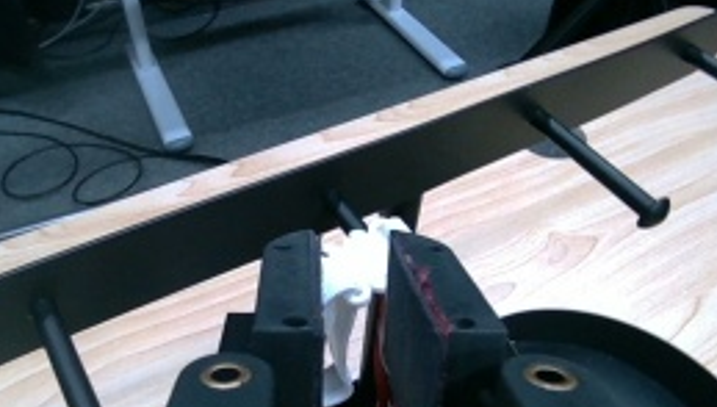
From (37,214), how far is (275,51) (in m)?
0.80

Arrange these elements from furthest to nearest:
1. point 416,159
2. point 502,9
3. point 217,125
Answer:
point 502,9 > point 217,125 > point 416,159

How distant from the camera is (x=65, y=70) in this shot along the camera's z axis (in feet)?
5.30

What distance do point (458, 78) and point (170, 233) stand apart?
1.61 m

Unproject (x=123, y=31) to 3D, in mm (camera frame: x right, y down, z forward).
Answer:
(-701, -510, 1757)

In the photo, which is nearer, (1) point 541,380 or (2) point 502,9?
(1) point 541,380

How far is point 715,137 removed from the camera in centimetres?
46.6

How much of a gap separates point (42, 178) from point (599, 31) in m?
1.33

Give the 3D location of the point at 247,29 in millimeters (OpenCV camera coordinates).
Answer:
(-335, -516, 1803)

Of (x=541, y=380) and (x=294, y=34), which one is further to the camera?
(x=294, y=34)

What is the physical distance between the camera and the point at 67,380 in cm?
8.4

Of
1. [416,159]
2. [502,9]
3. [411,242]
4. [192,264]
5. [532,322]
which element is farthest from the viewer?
[502,9]

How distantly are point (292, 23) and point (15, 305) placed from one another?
1813mm

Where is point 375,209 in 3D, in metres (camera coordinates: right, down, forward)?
(0.004, 0.002, 0.153)

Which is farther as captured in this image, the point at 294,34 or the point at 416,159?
the point at 294,34

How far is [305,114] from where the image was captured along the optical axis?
1525 millimetres

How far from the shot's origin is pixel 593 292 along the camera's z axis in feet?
1.18

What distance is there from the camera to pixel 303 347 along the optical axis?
73mm

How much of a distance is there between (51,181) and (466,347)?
56.31 inches

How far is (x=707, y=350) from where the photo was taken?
1.103 feet

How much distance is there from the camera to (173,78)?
160.9 cm

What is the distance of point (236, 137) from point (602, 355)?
1227 millimetres

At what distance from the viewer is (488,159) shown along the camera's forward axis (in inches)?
6.72
